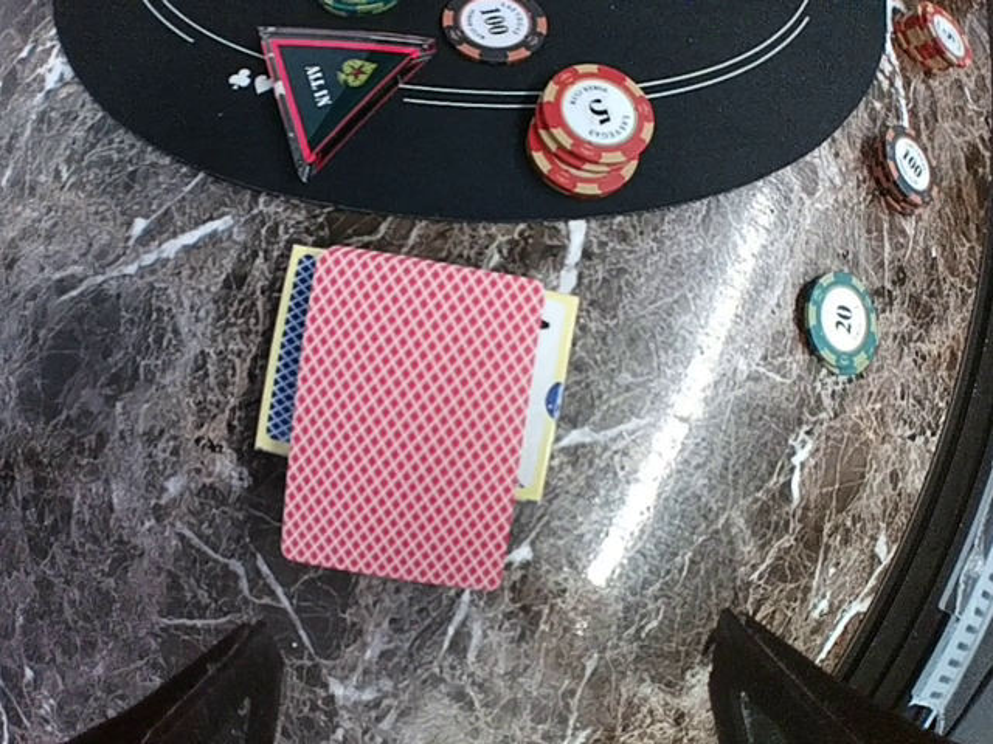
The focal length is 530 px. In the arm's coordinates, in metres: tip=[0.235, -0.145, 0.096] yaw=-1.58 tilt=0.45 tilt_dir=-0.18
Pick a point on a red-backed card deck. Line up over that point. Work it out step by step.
Red-backed card deck: at (419, 347)
Going straight down, the gripper lands at: (479, 571)
Offset right in the image ≈ -0.015 m
Offset up in the image ≈ 0.063 m
Image right, in the arm's axes = (cos(yaw), sin(yaw)) = (cos(-1.58), sin(-1.58)) = (-0.009, -1.000)
Image up, in the arm's axes = (-sin(yaw), cos(yaw)) = (1.000, -0.009)
Move = offset right * image right + offset up * image up = -0.015 * (-0.009, -1.000) + 0.063 * (1.000, -0.009) = (0.063, 0.014) m
Goal = tip + move = (0.235, -0.145) + (0.063, 0.014) = (0.298, -0.131) m
Distance to move = sqrt(0.063^2 + 0.014^2) = 0.065 m
Lined up before the move (within 0.02 m)? 0.065 >= 0.02, so no
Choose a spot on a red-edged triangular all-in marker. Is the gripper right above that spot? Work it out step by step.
Red-edged triangular all-in marker: at (332, 76)
Going straight down, the gripper lands at: (479, 571)
Offset right in the image ≈ -0.049 m
Offset up in the image ≈ 0.165 m
Image right, in the arm's axes = (cos(yaw), sin(yaw)) = (cos(-1.58), sin(-1.58)) = (-0.009, -1.000)
Image up, in the arm's axes = (-sin(yaw), cos(yaw)) = (1.000, -0.009)
Move = offset right * image right + offset up * image up = -0.049 * (-0.009, -1.000) + 0.165 * (1.000, -0.009) = (0.165, 0.048) m
Goal = tip + move = (0.235, -0.145) + (0.165, 0.048) = (0.400, -0.097) m
Distance to move = sqrt(0.165^2 + 0.048^2) = 0.172 m
Lined up (within 0.02 m)? 0.172 >= 0.02, so no
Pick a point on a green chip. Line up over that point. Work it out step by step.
Green chip: at (843, 324)
Going straight down, the gripper lands at: (479, 571)
Offset right in the image ≈ 0.149 m
Offset up in the image ≈ 0.074 m
Image right, in the arm's axes = (cos(yaw), sin(yaw)) = (cos(-1.58), sin(-1.58)) = (-0.009, -1.000)
Image up, in the arm's axes = (-sin(yaw), cos(yaw)) = (1.000, -0.009)
Move = offset right * image right + offset up * image up = 0.149 * (-0.009, -1.000) + 0.074 * (1.000, -0.009) = (0.073, -0.150) m
Goal = tip + move = (0.235, -0.145) + (0.073, -0.150) = (0.308, -0.295) m
Distance to move = sqrt(0.073^2 + (-0.150)^2) = 0.167 m
Lined up before the move (within 0.02 m)? 0.167 >= 0.02, so no
